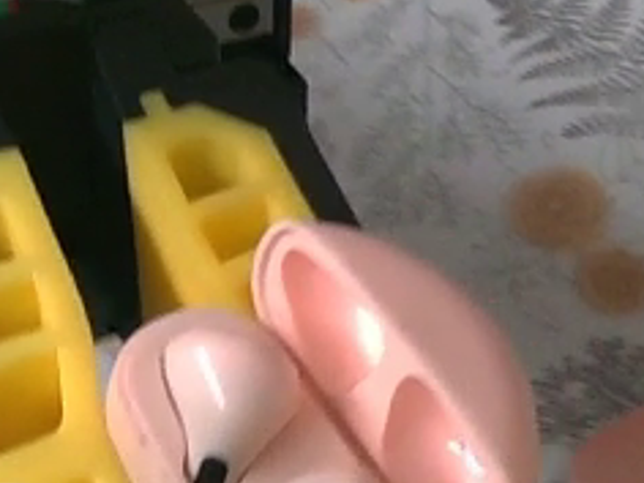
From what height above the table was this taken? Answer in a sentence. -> It's 12.4 inches up.
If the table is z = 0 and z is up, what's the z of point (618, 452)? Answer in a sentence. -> Its height is 0.8 inches.
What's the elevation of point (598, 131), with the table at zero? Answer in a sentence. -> It's 0.0 inches up.
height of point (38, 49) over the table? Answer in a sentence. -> It's 8.6 inches up.
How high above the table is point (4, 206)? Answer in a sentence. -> It's 8.6 inches up.
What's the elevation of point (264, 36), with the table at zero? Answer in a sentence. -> Its height is 7.6 inches.
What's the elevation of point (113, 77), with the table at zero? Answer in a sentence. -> It's 8.5 inches up.
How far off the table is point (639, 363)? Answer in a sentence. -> Its height is 0.0 inches.
